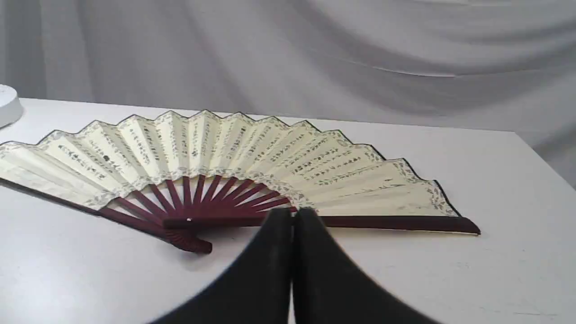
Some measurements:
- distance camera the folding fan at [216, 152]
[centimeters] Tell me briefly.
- The folding fan at [216, 152] has a depth from the camera of 56.9 cm.
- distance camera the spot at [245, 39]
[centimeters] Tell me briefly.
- The spot at [245, 39] has a depth from the camera of 139.8 cm.
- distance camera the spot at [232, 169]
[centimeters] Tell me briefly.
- The spot at [232, 169] has a depth from the camera of 52.8 cm.
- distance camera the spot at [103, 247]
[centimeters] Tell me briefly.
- The spot at [103, 247] has a depth from the camera of 40.4 cm.
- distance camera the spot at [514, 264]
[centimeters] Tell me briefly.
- The spot at [514, 264] has a depth from the camera of 41.0 cm.
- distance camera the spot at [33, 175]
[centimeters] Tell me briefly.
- The spot at [33, 175] has a depth from the camera of 50.3 cm.
